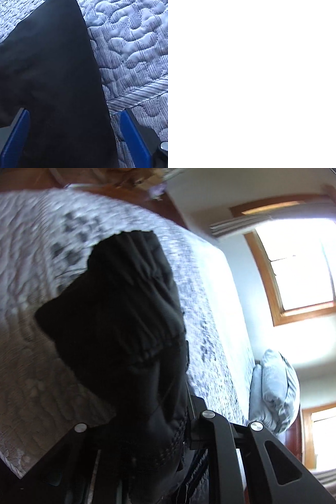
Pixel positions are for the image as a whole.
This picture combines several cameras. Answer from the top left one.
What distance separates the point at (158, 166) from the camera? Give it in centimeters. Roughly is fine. ~7 centimeters
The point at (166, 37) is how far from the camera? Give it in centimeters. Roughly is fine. ~17 centimeters
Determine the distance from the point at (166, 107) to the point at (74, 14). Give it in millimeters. ~146 millimeters
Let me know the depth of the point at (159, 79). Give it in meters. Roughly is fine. ~0.17 meters
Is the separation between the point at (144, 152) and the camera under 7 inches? yes
